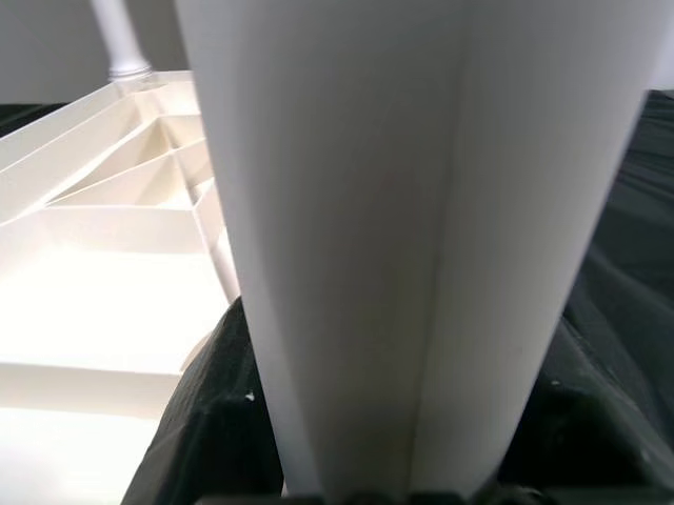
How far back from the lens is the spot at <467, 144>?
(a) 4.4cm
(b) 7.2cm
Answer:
(a)
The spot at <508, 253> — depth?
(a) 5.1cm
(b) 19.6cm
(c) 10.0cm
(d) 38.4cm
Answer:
(a)
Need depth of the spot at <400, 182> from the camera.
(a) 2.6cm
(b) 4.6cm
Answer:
(b)
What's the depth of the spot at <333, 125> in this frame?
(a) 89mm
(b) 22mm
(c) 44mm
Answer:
(c)
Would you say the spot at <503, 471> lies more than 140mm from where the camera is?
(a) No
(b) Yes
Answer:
(a)
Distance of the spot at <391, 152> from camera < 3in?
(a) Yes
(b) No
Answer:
(a)
